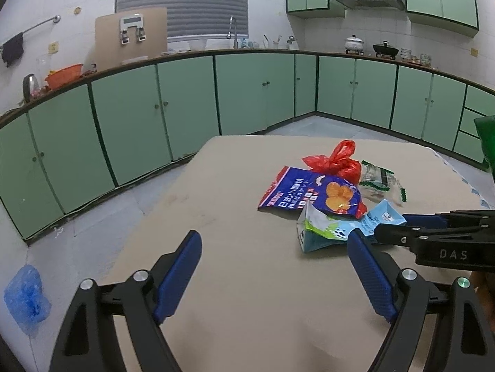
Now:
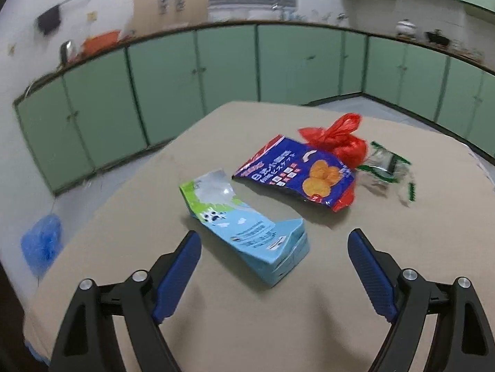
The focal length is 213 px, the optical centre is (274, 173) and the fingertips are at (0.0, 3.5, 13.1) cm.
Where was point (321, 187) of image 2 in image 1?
[342, 203]
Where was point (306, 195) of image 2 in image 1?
[332, 211]
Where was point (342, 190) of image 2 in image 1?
[357, 202]
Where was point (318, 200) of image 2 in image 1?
[344, 212]
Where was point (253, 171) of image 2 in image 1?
[277, 200]
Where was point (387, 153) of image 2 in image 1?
[377, 168]
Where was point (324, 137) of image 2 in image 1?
[328, 163]
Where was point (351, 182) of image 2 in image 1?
[359, 195]
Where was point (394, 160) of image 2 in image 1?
[383, 173]
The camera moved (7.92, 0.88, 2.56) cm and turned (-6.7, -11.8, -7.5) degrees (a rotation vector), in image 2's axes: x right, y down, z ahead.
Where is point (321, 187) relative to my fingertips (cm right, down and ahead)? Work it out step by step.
Match in image 1: (342, 203)
Lens distortion: small
Corrected for the turn = (342, 203) rotated by (6.7, 11.8, 7.5) degrees = (390, 192)
Disparity in x = 390 − 321 = 69 px
Pixels from centre = 390 − 274 = 116 px
Depth = (focal length × move right − pixels from centre × move ahead) / disparity = (213 × 7.92 − 116 × 2.56) / 69 = (1686.96 − 296.96) / 69 = 1390 / 69 = 20.1 cm
Right of the camera = (x − centre x) × depth / focal length = (321 − 274) × 20.1 / 213 = 4.4 cm
Down from the camera = (y − centre y) × depth / focal length = (187 − 173) × 20.1 / 213 = 1.3 cm
Offset = (right, down, depth) − fingertips = (4.4, 1.3, 20.1) − (0.0, 3.5, 13.1) = (4.4, -2.2, 7.0) cm
If I closed now, would that point be between the fingertips? no
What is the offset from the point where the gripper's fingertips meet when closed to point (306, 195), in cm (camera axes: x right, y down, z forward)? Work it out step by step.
Match in image 1: (332, 211)
Lens distortion: small
Corrected for the turn = (332, 211) rotated by (6.7, 11.8, 7.5) degrees = (377, 198)
Disparity in x = 377 − 306 = 71 px
Pixels from centre = 377 − 274 = 103 px
Depth = (focal length × move right − pixels from centre × move ahead) / disparity = (213 × 7.92 − 103 × 2.56) / 71 = (1686.96 − 263.68) / 71 = 1423.28 / 71 = 20.0 cm
Right of the camera = (x − centre x) × depth / focal length = (306 − 274) × 20.0 / 213 = 3.0 cm
Down from the camera = (y − centre y) × depth / focal length = (195 − 173) × 20.0 / 213 = 2.1 cm
Offset = (right, down, depth) − fingertips = (3.0, 2.1, 20.0) − (0.0, 3.5, 13.1) = (3.0, -1.4, 6.9) cm
If I closed now, would that point be between the fingertips? no
